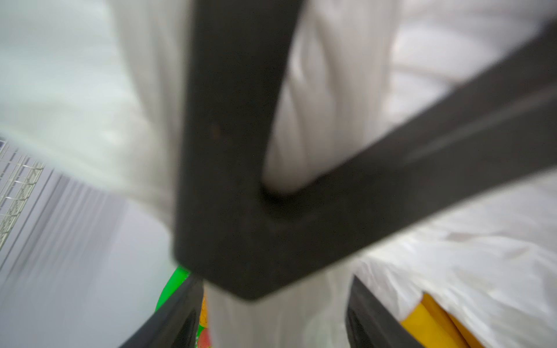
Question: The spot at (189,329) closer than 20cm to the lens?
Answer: Yes.

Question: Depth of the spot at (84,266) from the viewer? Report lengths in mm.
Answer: Approx. 325mm.

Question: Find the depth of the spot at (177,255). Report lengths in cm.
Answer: Approx. 7.0cm.

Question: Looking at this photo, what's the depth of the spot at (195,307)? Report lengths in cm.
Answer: Approx. 8.5cm.

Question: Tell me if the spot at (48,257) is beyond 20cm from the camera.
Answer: Yes.

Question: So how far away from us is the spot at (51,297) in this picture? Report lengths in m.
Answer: Approx. 0.299m.

